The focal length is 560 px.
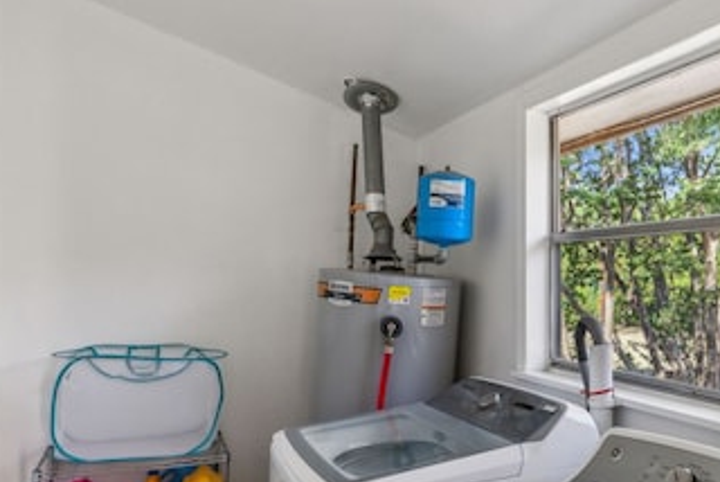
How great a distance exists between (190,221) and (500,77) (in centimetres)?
140

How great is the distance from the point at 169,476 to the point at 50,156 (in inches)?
50.6

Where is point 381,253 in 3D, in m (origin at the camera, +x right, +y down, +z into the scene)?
(0.11, 0.06, 2.36)

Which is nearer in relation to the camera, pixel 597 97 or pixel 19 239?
pixel 597 97

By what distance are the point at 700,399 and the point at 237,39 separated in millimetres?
2121

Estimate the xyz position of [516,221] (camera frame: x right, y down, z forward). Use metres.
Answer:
(0.58, -0.07, 2.00)

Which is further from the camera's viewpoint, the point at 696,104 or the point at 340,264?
the point at 340,264

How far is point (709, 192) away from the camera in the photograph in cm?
142

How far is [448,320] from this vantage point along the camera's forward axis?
84.7 inches

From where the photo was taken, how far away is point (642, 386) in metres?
1.54

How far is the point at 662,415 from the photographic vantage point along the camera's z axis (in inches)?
51.1

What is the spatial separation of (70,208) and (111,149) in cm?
27

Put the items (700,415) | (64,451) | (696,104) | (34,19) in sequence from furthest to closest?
(34,19)
(64,451)
(696,104)
(700,415)

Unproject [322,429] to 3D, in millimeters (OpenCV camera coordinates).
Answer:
(-87, 524, 1575)

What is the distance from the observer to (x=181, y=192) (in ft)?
8.46

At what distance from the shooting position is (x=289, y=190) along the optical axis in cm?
268

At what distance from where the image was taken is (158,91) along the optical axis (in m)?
2.60

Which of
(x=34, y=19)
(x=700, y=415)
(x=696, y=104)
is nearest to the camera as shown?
(x=700, y=415)

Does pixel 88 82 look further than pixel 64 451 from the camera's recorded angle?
Yes

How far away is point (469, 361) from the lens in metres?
2.29

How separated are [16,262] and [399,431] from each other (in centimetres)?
164

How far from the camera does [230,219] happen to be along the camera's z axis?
2615 mm

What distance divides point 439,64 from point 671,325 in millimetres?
1217
